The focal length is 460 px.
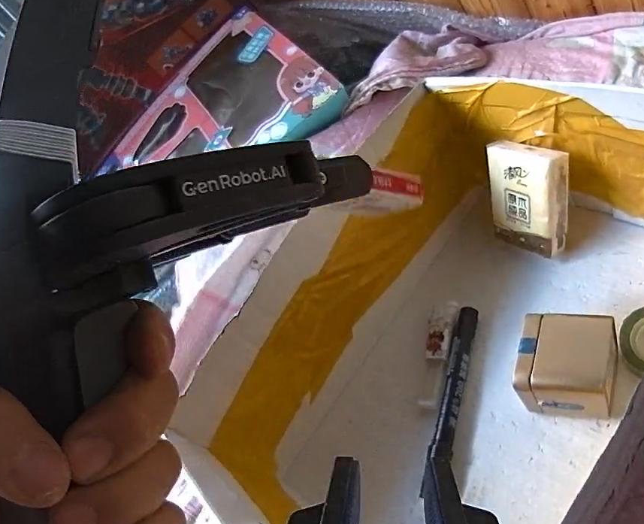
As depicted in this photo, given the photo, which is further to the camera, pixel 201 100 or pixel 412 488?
pixel 201 100

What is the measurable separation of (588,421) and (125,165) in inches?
28.82

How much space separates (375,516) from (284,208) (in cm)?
22.5

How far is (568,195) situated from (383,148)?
13.3 centimetres

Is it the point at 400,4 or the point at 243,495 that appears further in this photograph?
the point at 400,4

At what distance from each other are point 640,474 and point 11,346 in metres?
0.285

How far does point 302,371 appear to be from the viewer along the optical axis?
325mm

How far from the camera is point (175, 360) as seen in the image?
496 mm

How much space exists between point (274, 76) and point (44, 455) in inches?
22.87

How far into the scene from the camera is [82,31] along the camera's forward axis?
0.114m

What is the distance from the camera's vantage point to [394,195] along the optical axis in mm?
222

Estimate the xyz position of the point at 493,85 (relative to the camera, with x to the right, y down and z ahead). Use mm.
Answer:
(107, -121, 277)

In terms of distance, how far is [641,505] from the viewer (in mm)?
176

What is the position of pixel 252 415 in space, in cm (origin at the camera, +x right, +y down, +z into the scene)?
(-5.0, 10.4, 30.6)

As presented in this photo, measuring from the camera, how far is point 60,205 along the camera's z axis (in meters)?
0.098

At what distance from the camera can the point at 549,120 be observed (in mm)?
266

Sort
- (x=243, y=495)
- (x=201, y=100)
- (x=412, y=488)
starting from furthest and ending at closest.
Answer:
(x=201, y=100) → (x=412, y=488) → (x=243, y=495)

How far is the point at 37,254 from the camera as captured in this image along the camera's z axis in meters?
0.100

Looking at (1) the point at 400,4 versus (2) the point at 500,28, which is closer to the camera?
(2) the point at 500,28

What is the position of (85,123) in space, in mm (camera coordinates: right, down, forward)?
(-416, -257, 717)

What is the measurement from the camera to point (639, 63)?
0.374m

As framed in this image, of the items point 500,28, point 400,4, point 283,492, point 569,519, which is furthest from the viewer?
point 400,4

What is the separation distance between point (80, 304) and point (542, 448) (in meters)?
0.247
